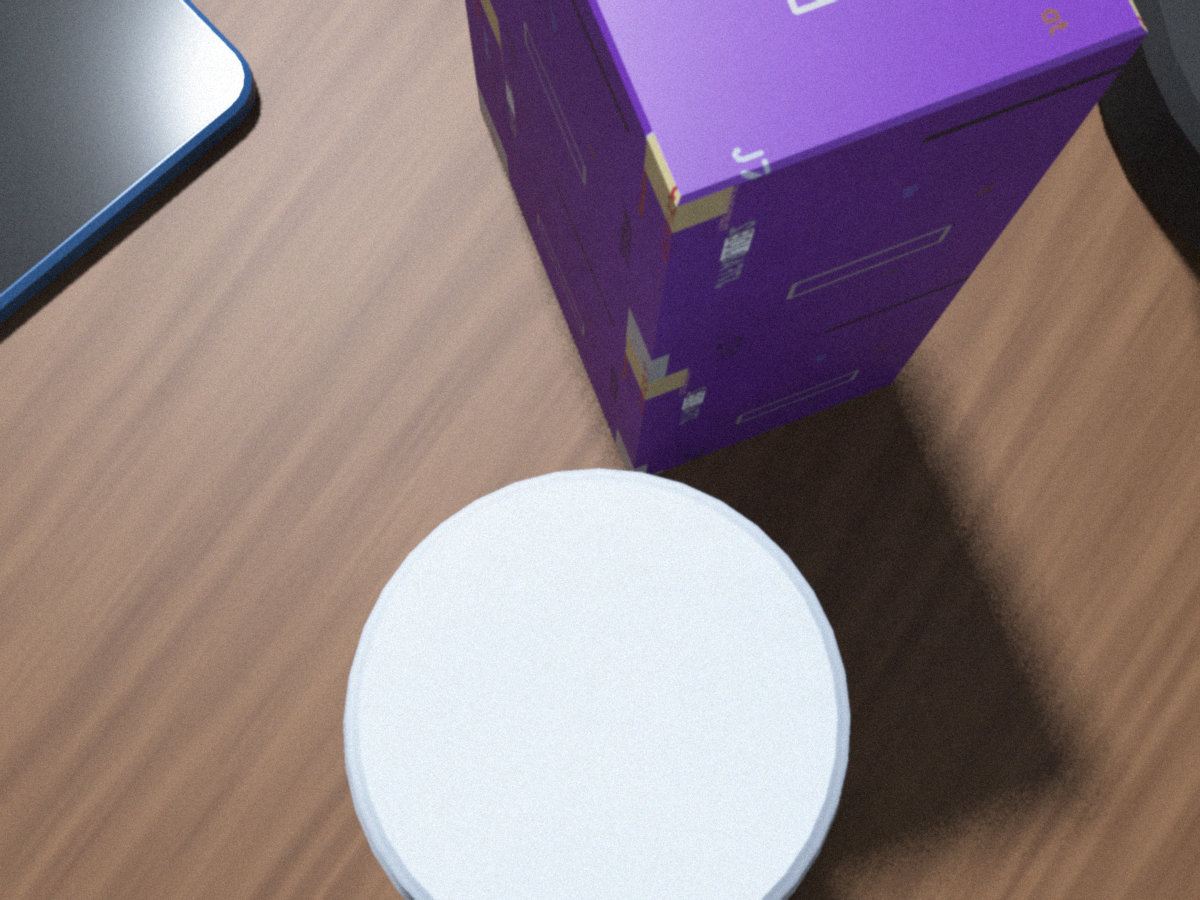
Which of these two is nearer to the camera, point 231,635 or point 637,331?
point 637,331

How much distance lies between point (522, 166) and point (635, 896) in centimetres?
16.6

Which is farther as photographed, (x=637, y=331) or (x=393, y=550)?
(x=393, y=550)

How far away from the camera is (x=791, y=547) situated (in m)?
0.343

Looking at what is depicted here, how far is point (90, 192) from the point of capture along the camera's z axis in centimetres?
34.9

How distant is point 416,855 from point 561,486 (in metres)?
0.050

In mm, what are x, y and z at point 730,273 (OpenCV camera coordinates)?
(18, -24, 221)

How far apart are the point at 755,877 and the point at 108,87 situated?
9.37 inches

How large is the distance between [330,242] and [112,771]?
121 mm

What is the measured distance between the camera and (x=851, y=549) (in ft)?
1.124

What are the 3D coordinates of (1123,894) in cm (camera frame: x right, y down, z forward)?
(10.6, 9.0, 32.8)

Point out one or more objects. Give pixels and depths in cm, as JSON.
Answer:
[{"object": "jar", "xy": [597, 702], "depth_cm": 20.7}]

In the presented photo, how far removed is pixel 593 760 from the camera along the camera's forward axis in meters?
0.206

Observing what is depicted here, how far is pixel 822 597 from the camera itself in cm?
34.0

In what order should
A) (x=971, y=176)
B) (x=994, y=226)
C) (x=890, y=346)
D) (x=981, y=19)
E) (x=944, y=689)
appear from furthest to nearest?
(x=944, y=689)
(x=890, y=346)
(x=994, y=226)
(x=971, y=176)
(x=981, y=19)

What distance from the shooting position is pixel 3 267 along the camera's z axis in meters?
0.345

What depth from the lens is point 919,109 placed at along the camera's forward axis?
0.189 metres

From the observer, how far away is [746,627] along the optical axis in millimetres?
210
